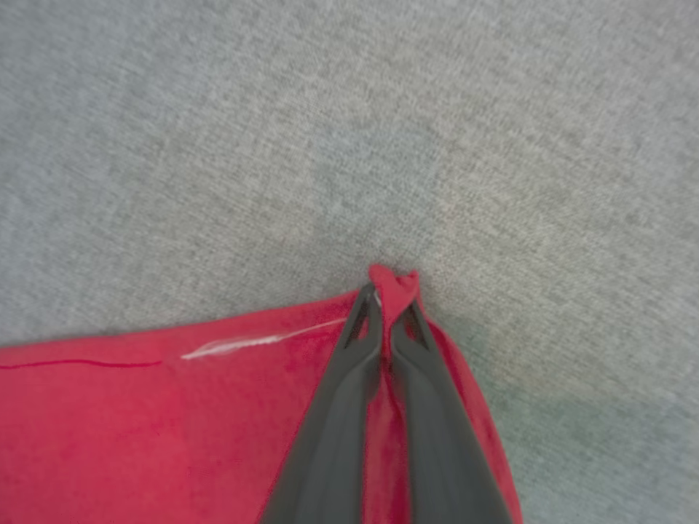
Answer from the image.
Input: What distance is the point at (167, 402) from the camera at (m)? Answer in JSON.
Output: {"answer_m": 0.106}
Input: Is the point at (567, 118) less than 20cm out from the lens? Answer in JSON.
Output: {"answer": true}
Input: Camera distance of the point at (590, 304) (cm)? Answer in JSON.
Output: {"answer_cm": 9.2}
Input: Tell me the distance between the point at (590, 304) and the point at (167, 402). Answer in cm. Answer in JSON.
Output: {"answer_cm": 12.2}
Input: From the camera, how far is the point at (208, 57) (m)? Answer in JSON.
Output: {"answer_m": 0.094}
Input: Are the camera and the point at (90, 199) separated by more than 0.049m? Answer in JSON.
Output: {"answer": true}
